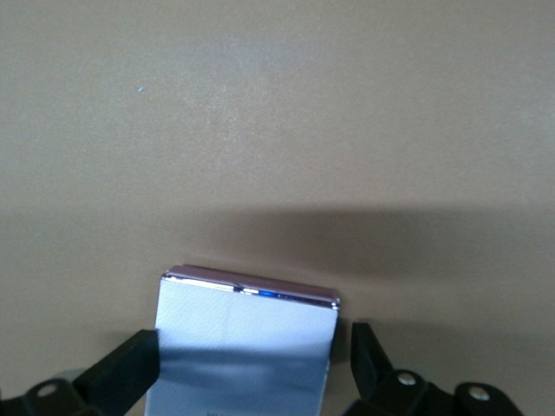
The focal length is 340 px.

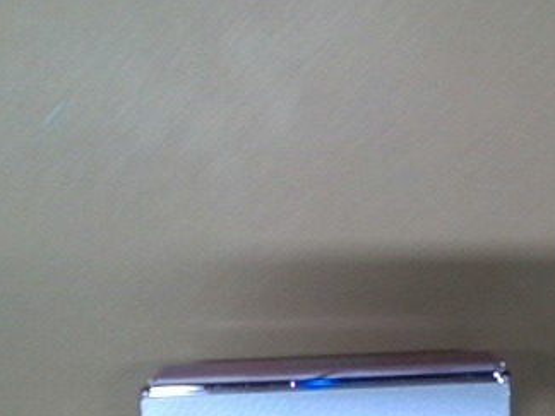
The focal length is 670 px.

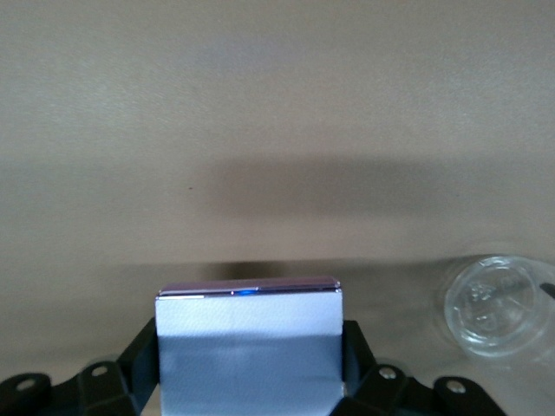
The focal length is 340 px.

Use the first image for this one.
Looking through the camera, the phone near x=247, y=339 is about 137 mm away.
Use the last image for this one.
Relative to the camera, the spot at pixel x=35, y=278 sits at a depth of 179 mm.
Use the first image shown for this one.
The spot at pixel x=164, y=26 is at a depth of 142 mm.
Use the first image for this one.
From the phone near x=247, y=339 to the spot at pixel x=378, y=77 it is 122 mm.
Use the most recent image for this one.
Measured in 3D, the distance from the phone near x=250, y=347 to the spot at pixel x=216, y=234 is 66 mm.
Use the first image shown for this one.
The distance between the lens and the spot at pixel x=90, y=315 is 156 mm.
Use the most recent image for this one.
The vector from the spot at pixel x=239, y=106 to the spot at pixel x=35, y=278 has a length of 143 mm.
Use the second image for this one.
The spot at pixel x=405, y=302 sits 147 mm from the camera.
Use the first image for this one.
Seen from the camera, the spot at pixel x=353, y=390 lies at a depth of 152 mm.
